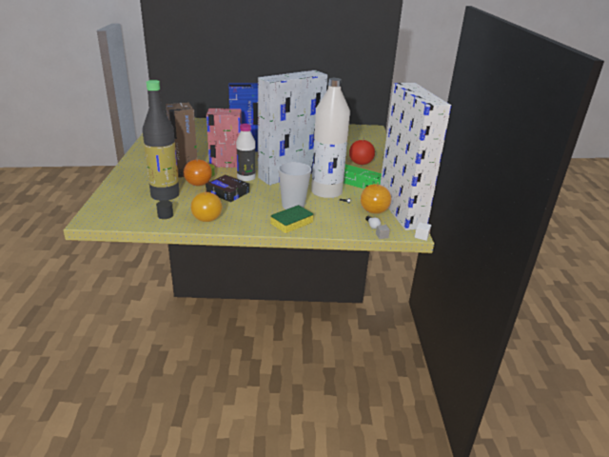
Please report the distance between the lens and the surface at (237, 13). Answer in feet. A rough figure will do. about 6 feet
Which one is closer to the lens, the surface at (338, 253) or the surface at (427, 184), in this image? the surface at (427, 184)
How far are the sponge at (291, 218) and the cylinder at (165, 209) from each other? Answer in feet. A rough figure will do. about 1 foot
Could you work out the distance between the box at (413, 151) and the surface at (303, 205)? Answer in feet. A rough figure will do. about 1 foot
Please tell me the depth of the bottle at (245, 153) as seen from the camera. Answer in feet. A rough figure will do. about 5 feet
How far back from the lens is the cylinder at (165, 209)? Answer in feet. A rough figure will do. about 4 feet
